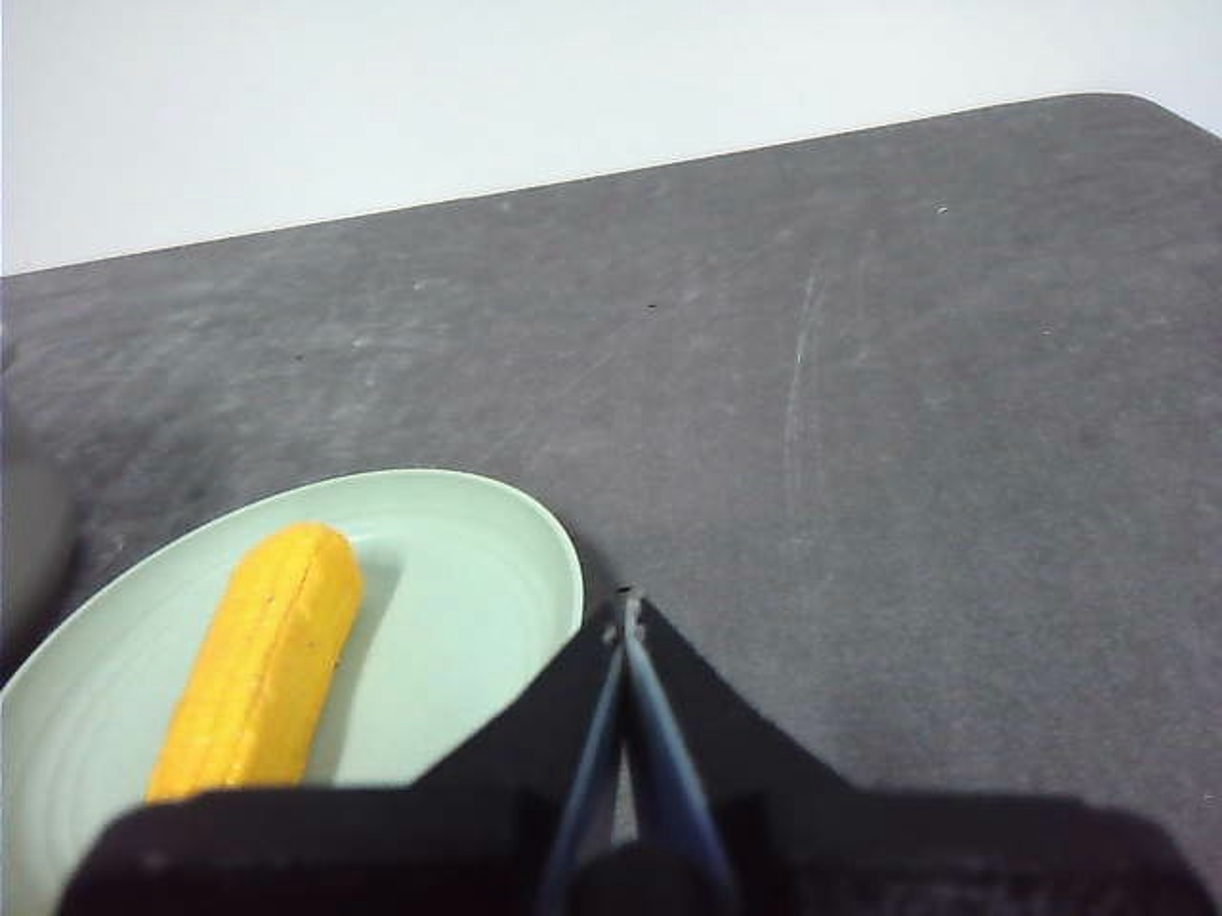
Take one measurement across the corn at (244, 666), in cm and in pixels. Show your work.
Physical span ≈ 4.0 cm
Endpoints: (200, 650), (325, 696)
Apparent span = √((325 − 200)² + (696 − 650)²) = 133 px
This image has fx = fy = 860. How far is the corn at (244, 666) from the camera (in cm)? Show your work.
Depth = focal length × physical span / apparent span = 860 × 4.0 / 133 = 25.9 cm
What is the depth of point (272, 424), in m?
0.469
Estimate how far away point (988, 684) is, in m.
0.252
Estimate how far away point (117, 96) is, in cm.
72.3
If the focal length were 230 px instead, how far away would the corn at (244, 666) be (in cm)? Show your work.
Depth = focal length × physical span / apparent span = 230 × 4.0 / 133 = 6.9 cm
